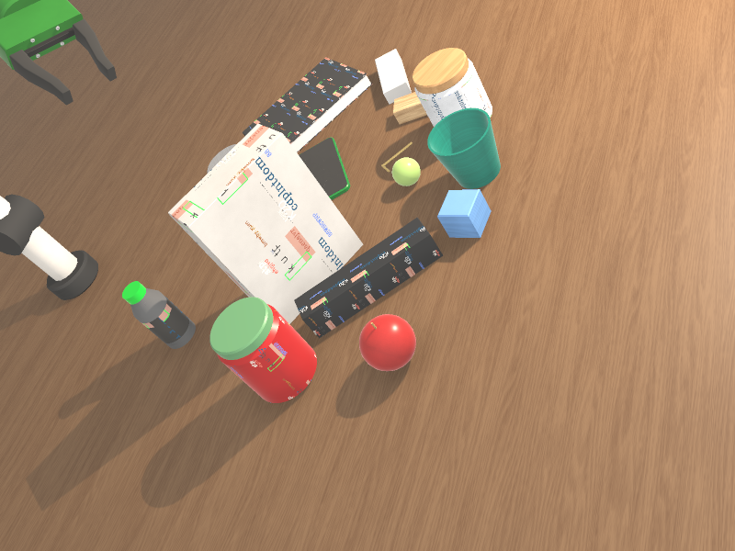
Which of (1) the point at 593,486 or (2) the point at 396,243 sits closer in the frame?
(1) the point at 593,486

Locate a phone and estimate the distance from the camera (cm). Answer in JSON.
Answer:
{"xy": [327, 167], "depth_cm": 115.5}

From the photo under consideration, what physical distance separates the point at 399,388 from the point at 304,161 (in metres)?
0.497

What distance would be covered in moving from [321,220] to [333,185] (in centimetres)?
17.4

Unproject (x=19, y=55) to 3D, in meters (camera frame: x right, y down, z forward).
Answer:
(-0.409, -0.259, 0.873)

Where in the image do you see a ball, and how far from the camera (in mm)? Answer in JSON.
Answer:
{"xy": [406, 172], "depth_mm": 1018}

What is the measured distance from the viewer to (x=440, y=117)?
3.369 feet

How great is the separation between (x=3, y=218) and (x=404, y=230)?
26.41 inches

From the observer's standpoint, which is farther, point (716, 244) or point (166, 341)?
point (166, 341)

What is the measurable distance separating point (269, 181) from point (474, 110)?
28.4 centimetres

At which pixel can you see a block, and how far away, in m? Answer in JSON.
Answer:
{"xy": [392, 76], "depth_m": 1.198}

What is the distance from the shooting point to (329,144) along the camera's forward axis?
1.193 metres

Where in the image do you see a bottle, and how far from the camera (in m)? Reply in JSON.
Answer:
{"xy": [159, 315], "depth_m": 1.018}

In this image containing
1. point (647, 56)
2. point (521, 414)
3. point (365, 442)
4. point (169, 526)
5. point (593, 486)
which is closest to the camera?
point (593, 486)

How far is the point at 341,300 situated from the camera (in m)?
0.917

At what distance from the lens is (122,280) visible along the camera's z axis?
124.5 cm

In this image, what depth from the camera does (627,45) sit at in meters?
1.017

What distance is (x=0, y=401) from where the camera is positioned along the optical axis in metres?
1.191

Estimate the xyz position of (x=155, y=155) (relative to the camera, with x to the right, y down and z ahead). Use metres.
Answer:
(-0.421, -0.238, 1.474)

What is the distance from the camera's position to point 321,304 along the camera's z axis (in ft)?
3.001

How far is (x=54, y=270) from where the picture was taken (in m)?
1.253
